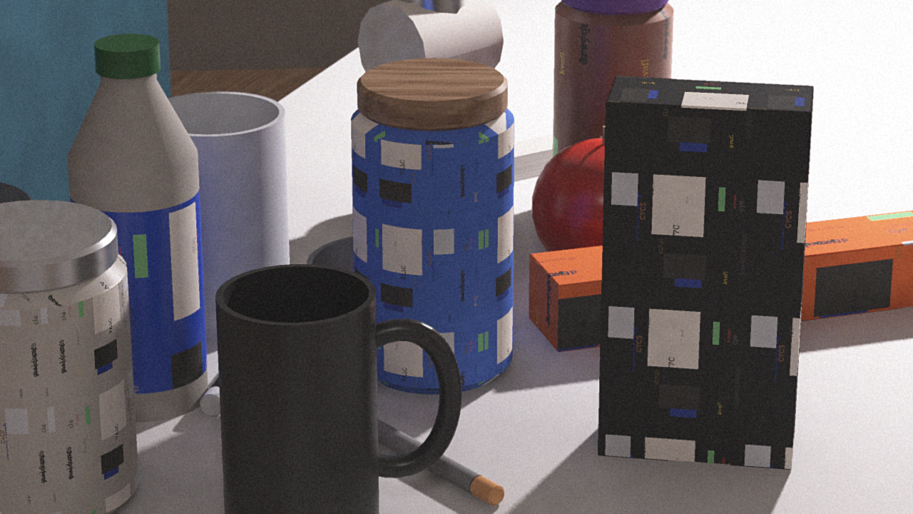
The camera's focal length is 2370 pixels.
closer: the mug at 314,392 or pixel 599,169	the mug at 314,392
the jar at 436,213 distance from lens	113 cm
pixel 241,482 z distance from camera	101 cm
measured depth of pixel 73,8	203 cm
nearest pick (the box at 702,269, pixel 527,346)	the box at 702,269
